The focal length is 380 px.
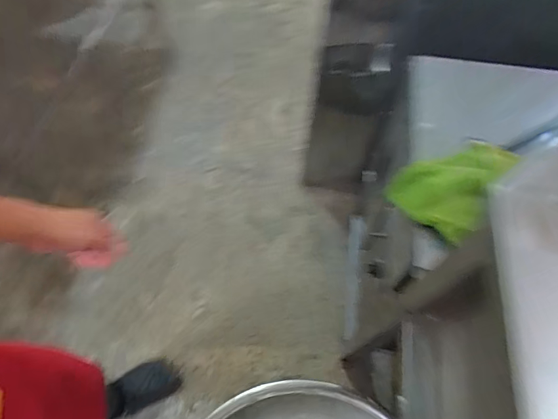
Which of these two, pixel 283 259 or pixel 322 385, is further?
pixel 283 259

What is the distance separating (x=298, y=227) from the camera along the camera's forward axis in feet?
4.153

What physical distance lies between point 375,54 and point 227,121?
0.605 m

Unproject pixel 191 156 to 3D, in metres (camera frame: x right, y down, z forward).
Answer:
(-0.330, -0.199, 1.412)

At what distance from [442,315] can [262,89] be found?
1.201 m

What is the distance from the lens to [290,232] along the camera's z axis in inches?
49.33

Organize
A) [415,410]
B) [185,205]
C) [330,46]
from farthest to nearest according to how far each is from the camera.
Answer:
[330,46]
[185,205]
[415,410]

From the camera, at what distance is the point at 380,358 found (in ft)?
3.476

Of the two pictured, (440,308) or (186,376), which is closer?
(440,308)

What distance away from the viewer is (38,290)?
1.063m

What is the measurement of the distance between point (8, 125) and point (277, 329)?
3.255ft

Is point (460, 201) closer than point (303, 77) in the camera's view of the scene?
Yes

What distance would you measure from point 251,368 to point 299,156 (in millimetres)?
747

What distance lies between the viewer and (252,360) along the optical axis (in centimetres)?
107.7

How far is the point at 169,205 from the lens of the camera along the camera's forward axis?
50.89 inches

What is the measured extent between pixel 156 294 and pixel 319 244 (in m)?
0.537

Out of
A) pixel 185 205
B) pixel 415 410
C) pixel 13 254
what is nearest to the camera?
pixel 415 410

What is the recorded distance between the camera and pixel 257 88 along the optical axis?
1491mm

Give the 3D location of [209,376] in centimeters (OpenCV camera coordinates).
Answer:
(-19.5, 47.1, 105.9)

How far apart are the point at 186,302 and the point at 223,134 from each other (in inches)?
24.63

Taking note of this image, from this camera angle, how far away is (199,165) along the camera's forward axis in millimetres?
1383

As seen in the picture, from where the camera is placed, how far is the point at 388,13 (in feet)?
4.107

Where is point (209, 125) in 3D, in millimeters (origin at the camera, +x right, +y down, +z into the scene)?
(-264, -322, 1432)
